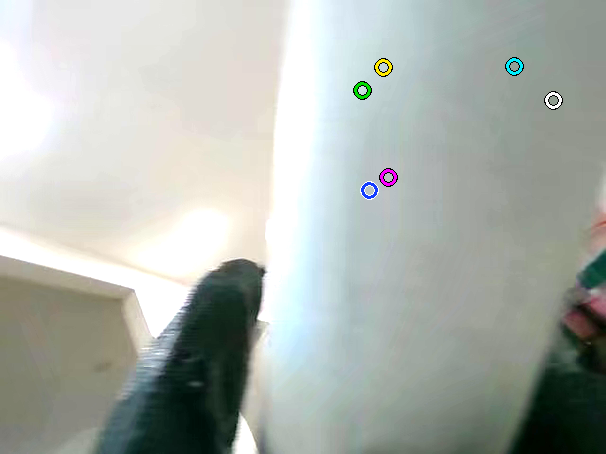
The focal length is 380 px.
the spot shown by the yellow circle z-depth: 4.8 centimeters
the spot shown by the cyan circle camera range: 5.0 centimeters
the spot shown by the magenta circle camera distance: 5.1 centimeters
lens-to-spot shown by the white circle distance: 5.1 centimeters
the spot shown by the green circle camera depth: 4.9 centimeters
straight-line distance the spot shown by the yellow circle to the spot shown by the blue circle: 1.6 centimeters
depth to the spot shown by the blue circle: 5.2 centimeters
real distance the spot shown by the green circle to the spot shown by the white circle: 2.6 centimeters
